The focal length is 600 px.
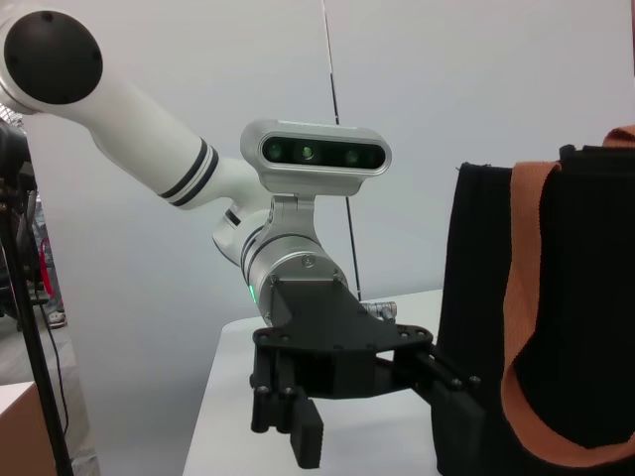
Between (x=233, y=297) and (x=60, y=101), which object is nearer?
(x=60, y=101)

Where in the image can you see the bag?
[571, 297]

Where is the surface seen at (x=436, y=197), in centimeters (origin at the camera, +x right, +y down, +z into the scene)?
(15.1, -5.6, 81.1)

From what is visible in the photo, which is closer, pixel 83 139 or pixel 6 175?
pixel 83 139

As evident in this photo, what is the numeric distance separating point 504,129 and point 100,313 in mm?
593

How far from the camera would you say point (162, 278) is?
31.92 inches

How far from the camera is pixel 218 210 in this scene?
2.616ft

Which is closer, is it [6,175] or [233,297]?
[233,297]

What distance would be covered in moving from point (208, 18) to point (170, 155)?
34.6cm

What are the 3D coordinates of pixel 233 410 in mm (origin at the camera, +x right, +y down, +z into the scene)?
(-83, 156, 552)

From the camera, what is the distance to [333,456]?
1.502 feet

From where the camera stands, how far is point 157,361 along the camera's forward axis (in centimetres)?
83.0

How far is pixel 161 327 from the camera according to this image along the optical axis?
2.697ft

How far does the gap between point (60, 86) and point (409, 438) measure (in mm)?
359

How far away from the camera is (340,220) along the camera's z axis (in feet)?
2.654

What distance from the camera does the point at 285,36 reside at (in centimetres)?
76.1

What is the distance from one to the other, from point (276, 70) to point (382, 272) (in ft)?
0.990

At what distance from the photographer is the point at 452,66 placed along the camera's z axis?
0.778m
